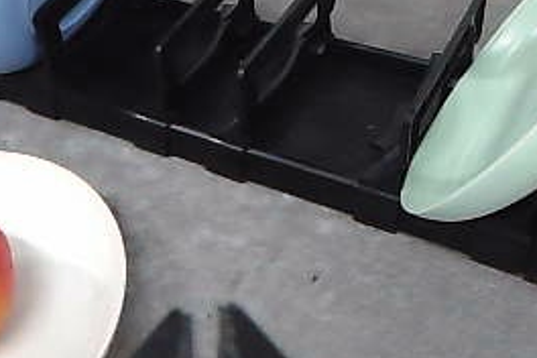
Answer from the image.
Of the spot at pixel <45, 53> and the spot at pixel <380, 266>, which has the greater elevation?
spot at pixel <45, 53>
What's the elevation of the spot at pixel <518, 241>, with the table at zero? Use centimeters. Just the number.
2.3
